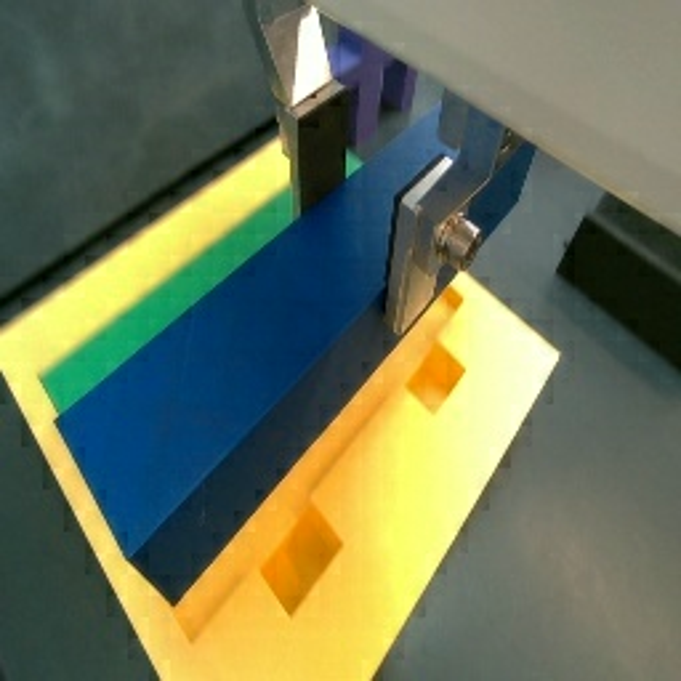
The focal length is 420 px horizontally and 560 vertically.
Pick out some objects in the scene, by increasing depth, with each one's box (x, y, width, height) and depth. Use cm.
yellow board with slots: [0, 144, 559, 537], 18.0 cm
green block: [40, 189, 253, 226], 18.6 cm
black block: [559, 197, 122, 170], 30.8 cm
purple plastic part: [330, 27, 88, 119], 38.3 cm

